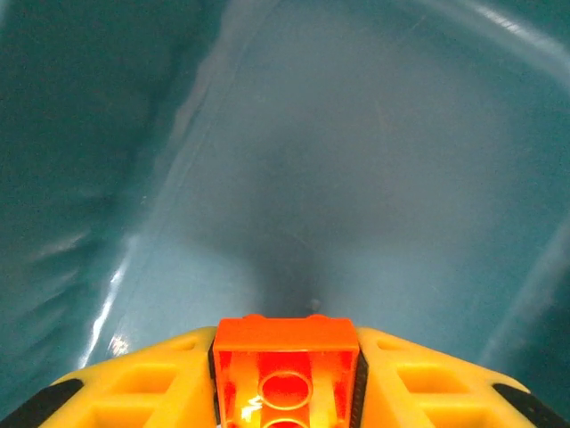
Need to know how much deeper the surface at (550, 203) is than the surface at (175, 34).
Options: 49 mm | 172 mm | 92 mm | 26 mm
26 mm
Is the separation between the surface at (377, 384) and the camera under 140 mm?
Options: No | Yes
Yes
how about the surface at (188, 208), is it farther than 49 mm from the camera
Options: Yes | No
Yes
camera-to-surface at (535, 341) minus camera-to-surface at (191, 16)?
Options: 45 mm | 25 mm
25 mm
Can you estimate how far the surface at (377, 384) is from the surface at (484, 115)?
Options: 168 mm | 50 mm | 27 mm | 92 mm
92 mm
